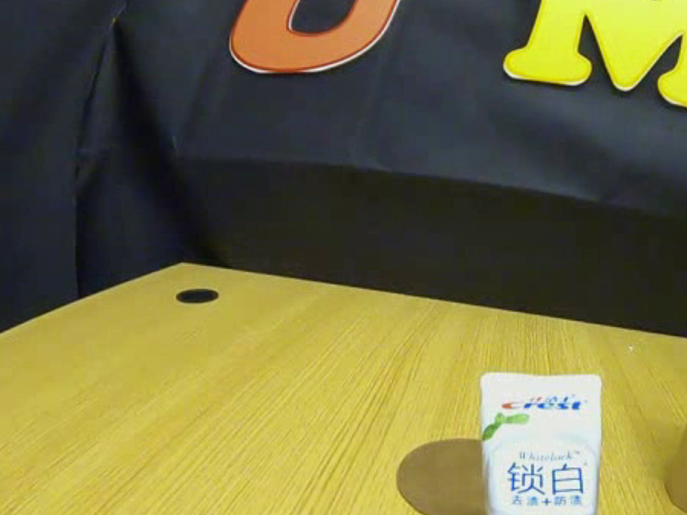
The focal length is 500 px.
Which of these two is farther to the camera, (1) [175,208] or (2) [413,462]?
(1) [175,208]

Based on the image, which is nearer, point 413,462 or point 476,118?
point 413,462

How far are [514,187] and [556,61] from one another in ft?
0.669

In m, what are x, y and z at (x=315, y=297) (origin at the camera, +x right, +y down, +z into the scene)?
(-0.036, 0.056, 0.631)

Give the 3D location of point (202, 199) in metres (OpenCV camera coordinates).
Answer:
(-0.218, -0.102, 0.719)

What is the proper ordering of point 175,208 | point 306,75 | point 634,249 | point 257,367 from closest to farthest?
point 257,367
point 634,249
point 306,75
point 175,208

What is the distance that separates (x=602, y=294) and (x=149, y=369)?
54.4cm

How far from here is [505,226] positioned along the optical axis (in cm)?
59.8

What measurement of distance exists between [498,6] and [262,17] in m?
0.345

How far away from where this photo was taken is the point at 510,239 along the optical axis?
59.8 cm

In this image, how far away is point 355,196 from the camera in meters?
0.649

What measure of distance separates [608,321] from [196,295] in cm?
54.7

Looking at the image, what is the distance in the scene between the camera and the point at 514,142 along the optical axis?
0.581m

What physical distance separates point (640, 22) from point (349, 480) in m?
0.683

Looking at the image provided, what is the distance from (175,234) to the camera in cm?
75.2

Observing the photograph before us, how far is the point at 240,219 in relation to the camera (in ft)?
2.325

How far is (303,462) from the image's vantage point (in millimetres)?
286

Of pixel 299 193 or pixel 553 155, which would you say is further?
pixel 299 193

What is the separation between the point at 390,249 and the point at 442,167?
13.9 centimetres

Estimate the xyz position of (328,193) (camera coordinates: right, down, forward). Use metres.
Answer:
(-0.024, -0.097, 0.659)

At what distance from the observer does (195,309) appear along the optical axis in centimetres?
57.2

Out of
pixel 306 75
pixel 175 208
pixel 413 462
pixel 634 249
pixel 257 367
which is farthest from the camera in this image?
pixel 175 208

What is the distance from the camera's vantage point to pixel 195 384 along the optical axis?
0.385m
